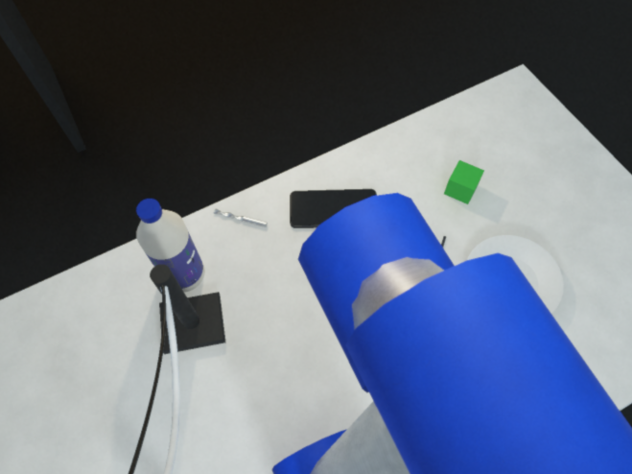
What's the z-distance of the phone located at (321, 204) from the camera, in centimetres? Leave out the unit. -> 92.3
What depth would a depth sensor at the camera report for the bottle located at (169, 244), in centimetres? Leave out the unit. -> 73.4
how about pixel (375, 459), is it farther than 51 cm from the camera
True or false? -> false
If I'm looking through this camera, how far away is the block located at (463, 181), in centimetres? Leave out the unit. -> 89.7
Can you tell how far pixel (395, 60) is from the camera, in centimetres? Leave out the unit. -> 237.2
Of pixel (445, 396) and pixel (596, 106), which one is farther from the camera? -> pixel (596, 106)
